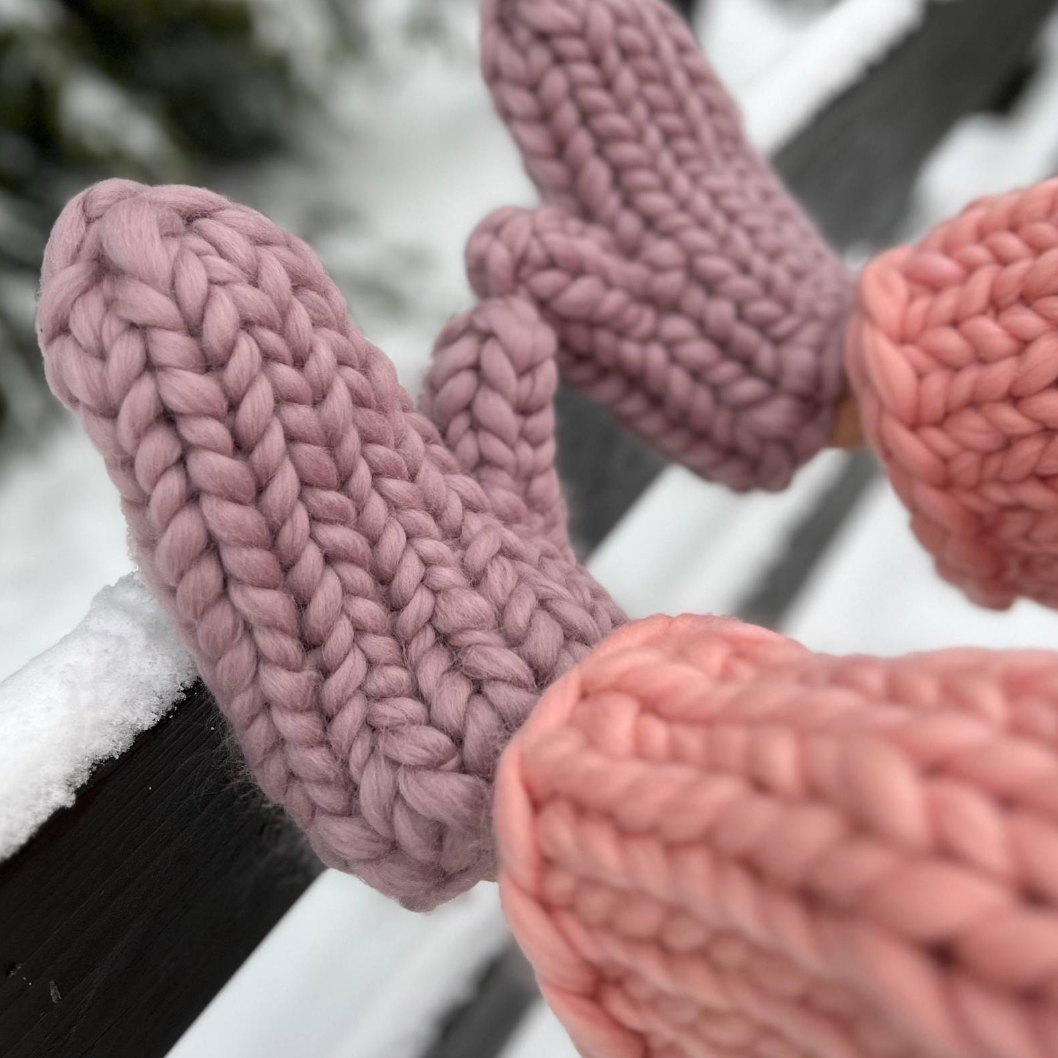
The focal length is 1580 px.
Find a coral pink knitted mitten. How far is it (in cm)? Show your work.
Location: (328, 517)
Endpoints: (127, 181), (488, 868)
Size in pixels = √((488 − 127)² + (868 − 181)²) = 776 px
True size ≈ 23.0 cm
Depth = focal length × true size / size in pixels = 1580 × 23.0 / 776 = 46.8 cm
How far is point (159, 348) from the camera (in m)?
0.440
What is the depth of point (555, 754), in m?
0.425
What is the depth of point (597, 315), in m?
0.616
